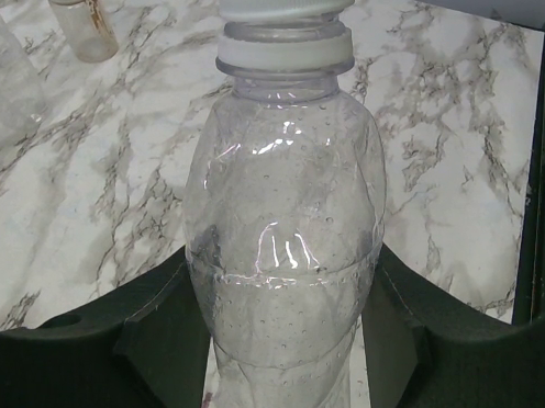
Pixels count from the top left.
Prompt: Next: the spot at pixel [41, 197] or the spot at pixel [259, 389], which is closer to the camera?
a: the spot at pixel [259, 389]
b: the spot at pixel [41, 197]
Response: a

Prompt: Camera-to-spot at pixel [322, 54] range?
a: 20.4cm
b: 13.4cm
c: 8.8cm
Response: c

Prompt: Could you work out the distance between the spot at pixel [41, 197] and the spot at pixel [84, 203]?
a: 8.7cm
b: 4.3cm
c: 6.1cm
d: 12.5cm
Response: b

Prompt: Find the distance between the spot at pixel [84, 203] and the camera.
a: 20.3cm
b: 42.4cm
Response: b

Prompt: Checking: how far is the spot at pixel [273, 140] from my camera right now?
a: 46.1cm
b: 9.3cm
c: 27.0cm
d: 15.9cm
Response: b

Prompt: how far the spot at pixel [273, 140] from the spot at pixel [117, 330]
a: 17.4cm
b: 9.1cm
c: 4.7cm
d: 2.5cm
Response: c

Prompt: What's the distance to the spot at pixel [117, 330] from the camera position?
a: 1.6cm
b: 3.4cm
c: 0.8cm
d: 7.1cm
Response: d

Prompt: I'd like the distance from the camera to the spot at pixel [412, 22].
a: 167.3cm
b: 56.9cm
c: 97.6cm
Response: b

